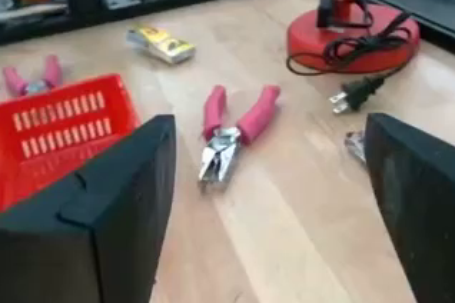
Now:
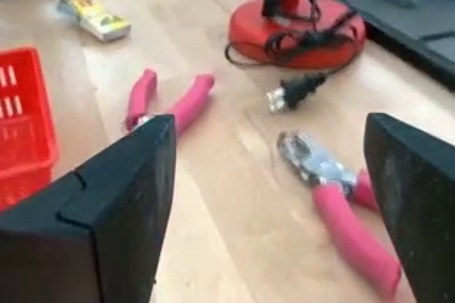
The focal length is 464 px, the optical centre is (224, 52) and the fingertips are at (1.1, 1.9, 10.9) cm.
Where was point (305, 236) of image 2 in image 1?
[376, 222]
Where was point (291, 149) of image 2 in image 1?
[359, 146]
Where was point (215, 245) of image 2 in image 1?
[297, 233]
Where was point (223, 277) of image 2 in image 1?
[308, 260]
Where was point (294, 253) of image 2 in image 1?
[368, 237]
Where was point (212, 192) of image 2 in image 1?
[288, 189]
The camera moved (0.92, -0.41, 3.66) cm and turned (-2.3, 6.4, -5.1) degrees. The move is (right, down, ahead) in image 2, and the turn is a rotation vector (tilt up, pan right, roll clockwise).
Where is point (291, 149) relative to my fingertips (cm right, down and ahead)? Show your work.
Match in image 1: (359, 146)
Lens distortion: small
Without the rotation = (359, 146) rotated by (2.3, -6.4, 5.1) degrees = (296, 134)
Shift in y = 134 − 149 = -15 px
Pixels from centre = 134 − 52 = 82 px
Depth = (focal length × move down − pixels from centre × move ahead) / shift = (464 × (-0.41) − 82 × 3.66) / (-15) = (-190.24 − 300.12) / (-15) = -490.36 / (-15) = 32.7 cm
Right of the camera = (x − centre x) × depth / focal length = (291 − 224) × 32.7 / 464 = 4.7 cm
Down from the camera = (y − centre y) × depth / focal length = (149 − 52) × 32.7 / 464 = 6.8 cm
Offset = (right, down, depth) − fingertips = (4.7, 6.8, 32.7) − (1.1, 1.9, 10.9) = (3.6, 4.9, 21.8) cm
Between the fingers? no
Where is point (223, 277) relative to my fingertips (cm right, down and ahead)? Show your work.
Match in image 1: (308, 260)
Lens distortion: small
Without the rotation = (308, 260) rotated by (2.3, -6.4, 5.1) degrees = (237, 240)
Shift in y = 240 − 277 = -37 px
Pixels from centre = 240 − 52 = 188 px
Depth = (focal length × move down − pixels from centre × move ahead) / shift = (464 × (-0.41) − 188 × 3.66) / (-37) = (-190.24 − 688.08) / (-37) = -878.32 / (-37) = 23.7 cm
Right of the camera = (x − centre x) × depth / focal length = (223 − 224) × 23.7 / 464 = -0.1 cm
Down from the camera = (y − centre y) × depth / focal length = (277 − 52) × 23.7 / 464 = 11.5 cm
Offset = (right, down, depth) − fingertips = (-0.1, 11.5, 23.7) − (1.1, 1.9, 10.9) = (-1.2, 9.6, 12.8) cm
Between the fingers? no
